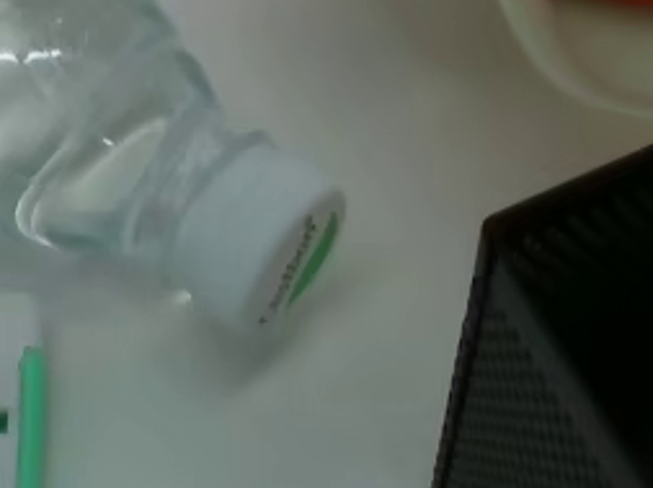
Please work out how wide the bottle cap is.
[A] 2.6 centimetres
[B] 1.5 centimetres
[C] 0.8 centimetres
A
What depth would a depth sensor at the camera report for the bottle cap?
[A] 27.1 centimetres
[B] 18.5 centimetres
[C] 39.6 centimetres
A
